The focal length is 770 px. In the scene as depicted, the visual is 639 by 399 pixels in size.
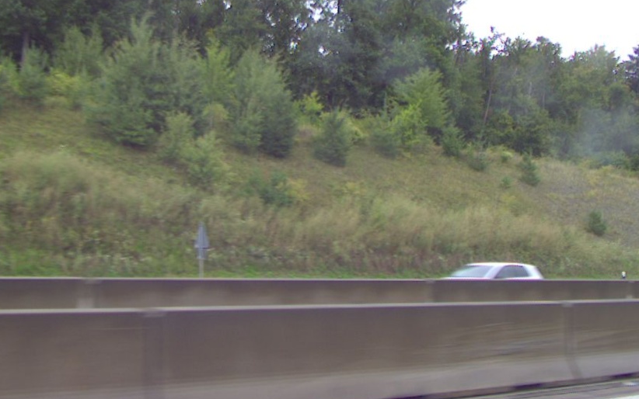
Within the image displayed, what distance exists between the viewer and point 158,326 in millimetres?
6695

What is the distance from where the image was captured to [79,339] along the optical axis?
6.20 m

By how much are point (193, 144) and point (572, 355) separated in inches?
1227

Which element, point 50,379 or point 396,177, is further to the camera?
point 396,177

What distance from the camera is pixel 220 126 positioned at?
47778mm

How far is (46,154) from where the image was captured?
106 feet

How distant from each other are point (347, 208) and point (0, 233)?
18.8 meters

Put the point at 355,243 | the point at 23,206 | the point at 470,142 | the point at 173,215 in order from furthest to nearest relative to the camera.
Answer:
the point at 470,142
the point at 355,243
the point at 173,215
the point at 23,206

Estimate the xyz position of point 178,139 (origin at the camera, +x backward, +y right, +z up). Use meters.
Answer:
(-39.85, -7.47, 3.05)

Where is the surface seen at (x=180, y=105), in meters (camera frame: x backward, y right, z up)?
(-42.88, -7.88, 5.09)

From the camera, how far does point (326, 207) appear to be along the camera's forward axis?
40.4 metres

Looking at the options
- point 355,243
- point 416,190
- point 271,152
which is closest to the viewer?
point 355,243

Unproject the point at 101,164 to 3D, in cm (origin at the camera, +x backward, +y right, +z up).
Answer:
(-3410, -996, 155)

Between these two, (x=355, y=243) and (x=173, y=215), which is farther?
(x=355, y=243)

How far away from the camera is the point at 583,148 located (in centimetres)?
1646

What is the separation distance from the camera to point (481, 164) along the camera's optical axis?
6363 centimetres

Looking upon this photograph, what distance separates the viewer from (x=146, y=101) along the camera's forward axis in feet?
138

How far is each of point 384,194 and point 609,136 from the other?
32320 mm

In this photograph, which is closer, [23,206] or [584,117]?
[584,117]

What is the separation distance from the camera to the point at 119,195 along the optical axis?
3347 centimetres

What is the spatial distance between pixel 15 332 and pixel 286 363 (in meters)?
2.75

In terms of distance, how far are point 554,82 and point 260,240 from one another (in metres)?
21.9

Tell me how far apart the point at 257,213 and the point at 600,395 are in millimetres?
29454
